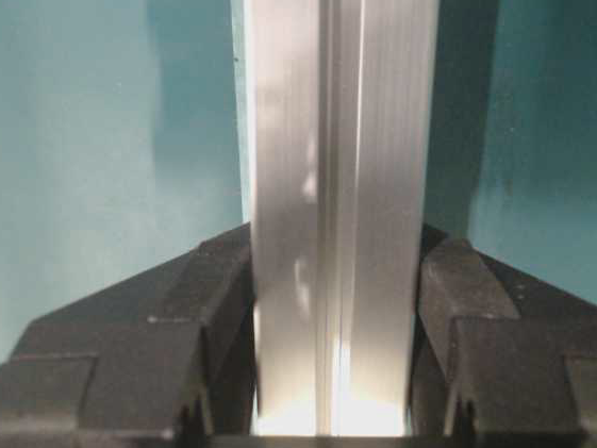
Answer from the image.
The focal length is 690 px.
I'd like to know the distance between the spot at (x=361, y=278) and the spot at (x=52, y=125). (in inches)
My estimate is 3.7 inches.
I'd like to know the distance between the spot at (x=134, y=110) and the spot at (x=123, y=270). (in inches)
My estimate is 1.8 inches.
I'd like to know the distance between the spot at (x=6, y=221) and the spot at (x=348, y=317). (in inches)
My estimate is 4.1 inches.
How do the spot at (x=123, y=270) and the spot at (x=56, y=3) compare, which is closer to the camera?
The spot at (x=56, y=3) is closer to the camera.
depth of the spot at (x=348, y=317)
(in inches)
It's 4.9 inches away.
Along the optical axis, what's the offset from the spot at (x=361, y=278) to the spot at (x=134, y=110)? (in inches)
The gap is 1.9 inches.
